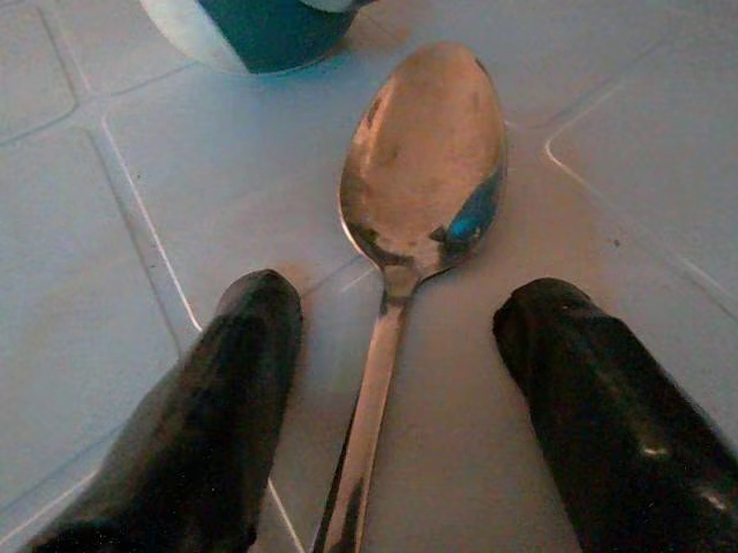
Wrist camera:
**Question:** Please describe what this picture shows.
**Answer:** A metal spoon lies on a pale tiled surface between two dark gripper fingers, with part of a teal-and-white object visible at the top edge.

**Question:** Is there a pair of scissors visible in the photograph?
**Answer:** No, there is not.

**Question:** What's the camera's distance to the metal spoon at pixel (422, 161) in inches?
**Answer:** 4.5

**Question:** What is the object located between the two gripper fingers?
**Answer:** A metal spoon.

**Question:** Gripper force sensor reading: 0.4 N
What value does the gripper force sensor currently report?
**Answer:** 0.4 N

